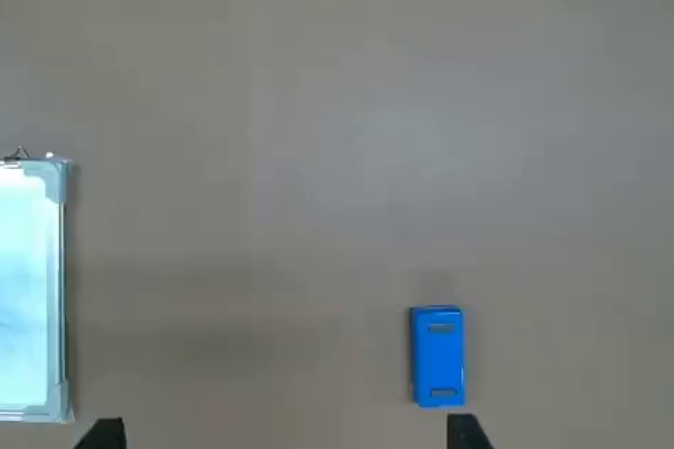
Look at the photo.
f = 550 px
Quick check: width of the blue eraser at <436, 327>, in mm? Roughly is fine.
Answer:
55
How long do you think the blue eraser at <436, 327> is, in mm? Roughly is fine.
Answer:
112
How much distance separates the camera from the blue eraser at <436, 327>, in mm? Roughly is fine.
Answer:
596
